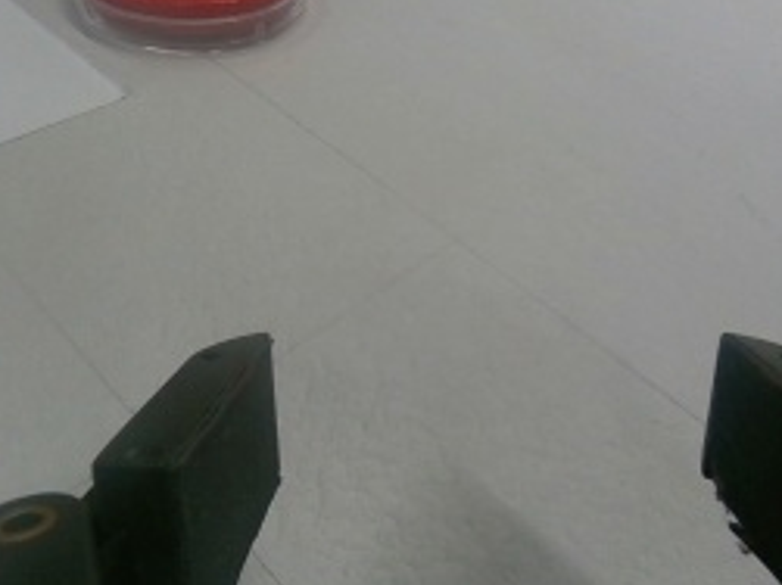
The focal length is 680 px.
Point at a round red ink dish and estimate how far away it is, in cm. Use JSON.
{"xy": [154, 7], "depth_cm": 21.3}
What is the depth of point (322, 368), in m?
0.15
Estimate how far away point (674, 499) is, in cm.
14.3
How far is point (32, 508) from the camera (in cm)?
6.4
